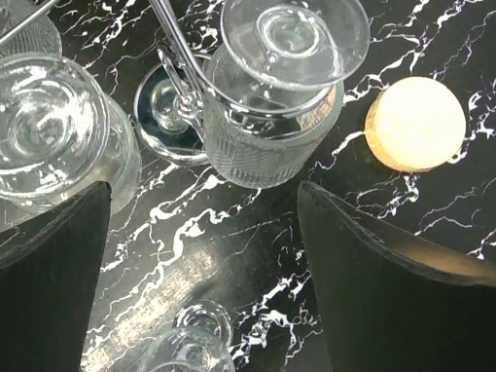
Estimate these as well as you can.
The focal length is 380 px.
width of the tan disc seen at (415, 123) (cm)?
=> 10.9 cm or so.
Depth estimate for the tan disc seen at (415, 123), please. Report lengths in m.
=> About 0.432 m.
